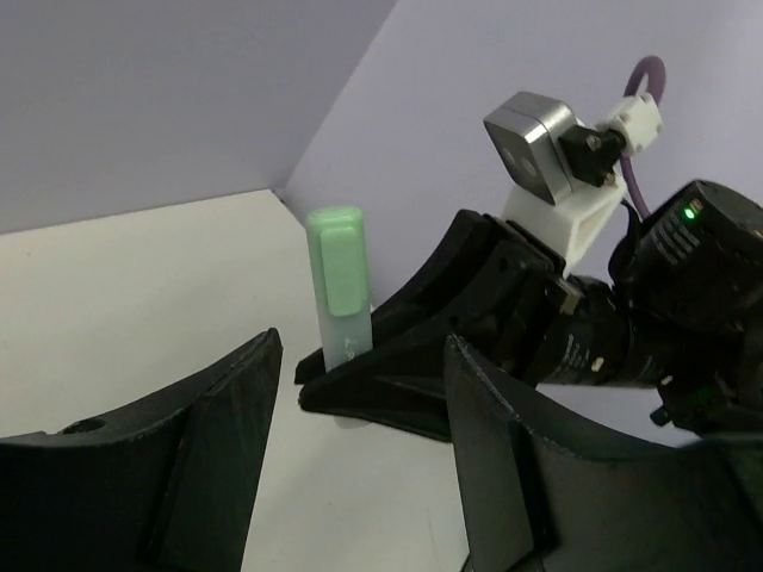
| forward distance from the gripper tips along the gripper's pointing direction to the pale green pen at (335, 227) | 53 millimetres |
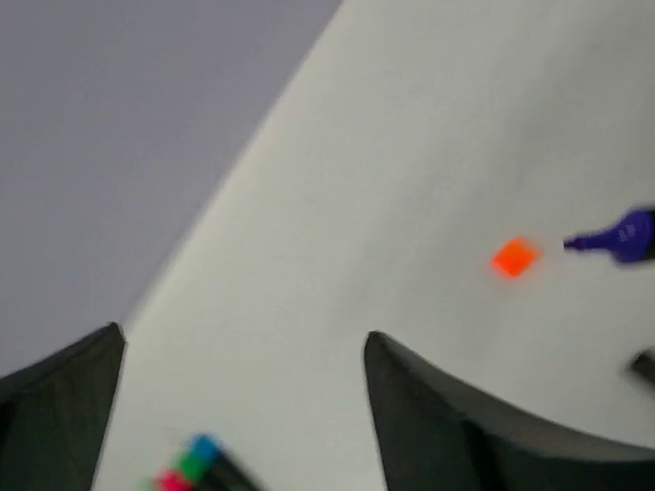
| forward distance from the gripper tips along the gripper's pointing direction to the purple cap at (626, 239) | 53 millimetres |
